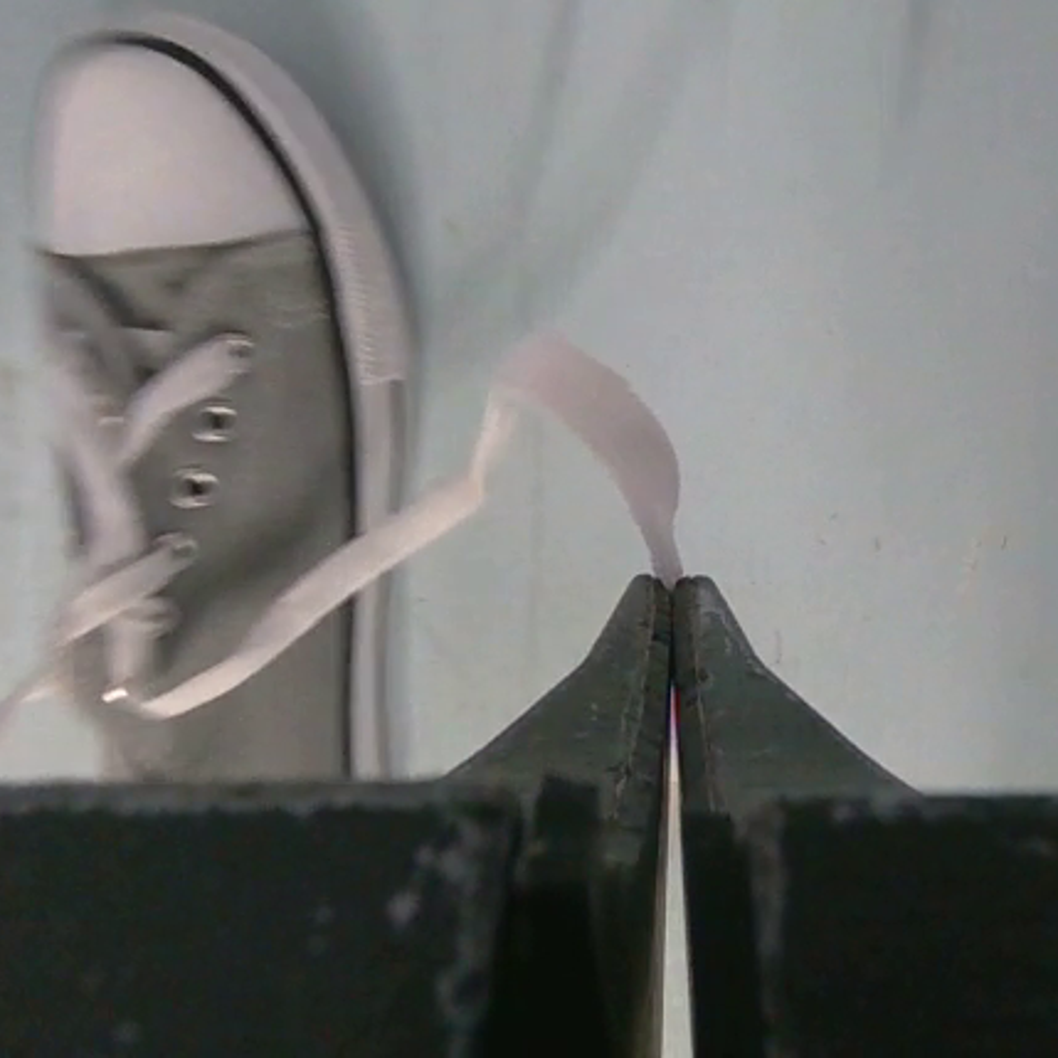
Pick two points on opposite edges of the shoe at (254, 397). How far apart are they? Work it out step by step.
Physical size ≈ 8.0 cm
Edge pixels: (57, 411), (404, 387)
Size in pixels = √((404 - 57)² + (411 - 387)²) = 348 px
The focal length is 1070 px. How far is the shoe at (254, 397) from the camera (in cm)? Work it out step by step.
Distance from the camera = focal length · physical size / size in pixels = 1070 · 8.0 / 348 = 24.6 cm
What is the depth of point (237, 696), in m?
0.257
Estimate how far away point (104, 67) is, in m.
0.253
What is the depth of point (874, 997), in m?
0.030
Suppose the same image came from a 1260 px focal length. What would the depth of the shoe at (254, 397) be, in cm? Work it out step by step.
Distance from the camera = focal length · physical size / size in pixels = 1260 · 8.0 / 348 = 29.0 cm
